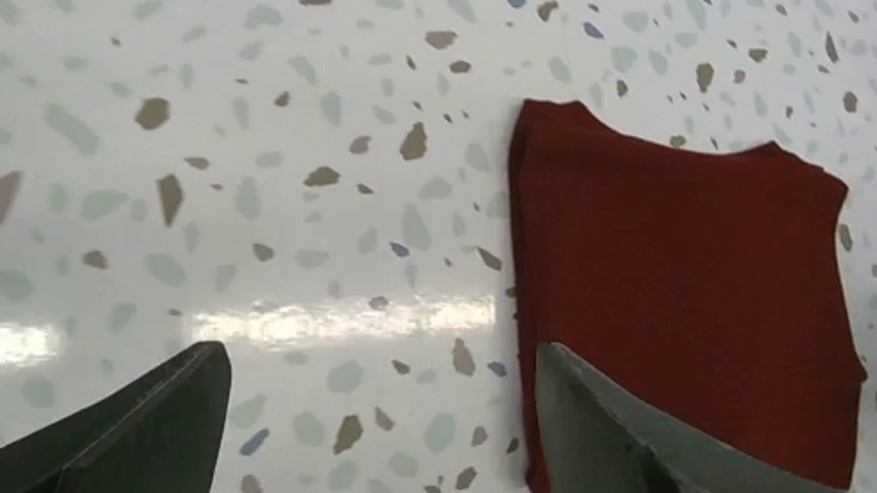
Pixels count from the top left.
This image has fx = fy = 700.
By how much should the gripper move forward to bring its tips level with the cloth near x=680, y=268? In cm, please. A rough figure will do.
about 19 centimetres
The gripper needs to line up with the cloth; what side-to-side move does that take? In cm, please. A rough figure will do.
right by 17 centimetres
